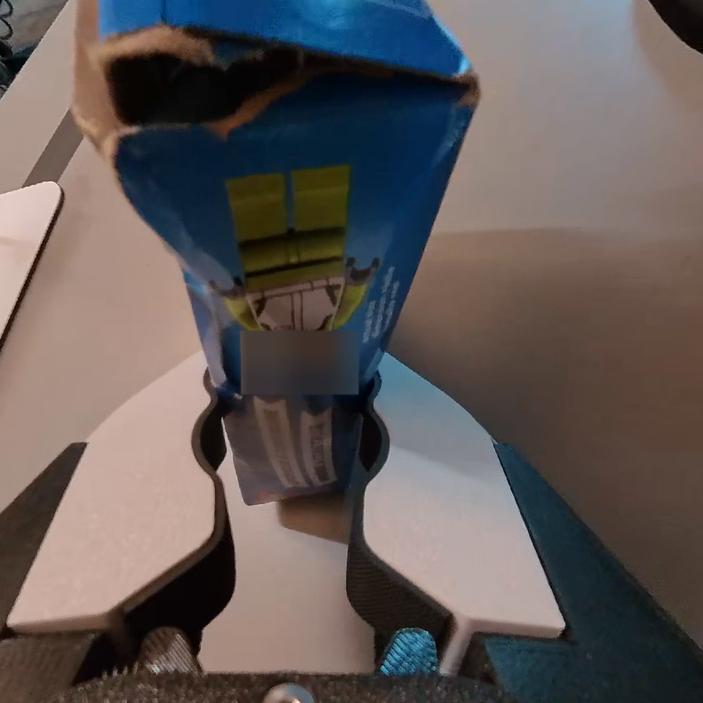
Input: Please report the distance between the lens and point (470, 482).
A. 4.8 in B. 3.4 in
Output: B
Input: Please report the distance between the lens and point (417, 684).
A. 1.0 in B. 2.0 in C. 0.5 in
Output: B
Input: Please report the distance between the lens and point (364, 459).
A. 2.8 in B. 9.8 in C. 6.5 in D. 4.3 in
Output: D
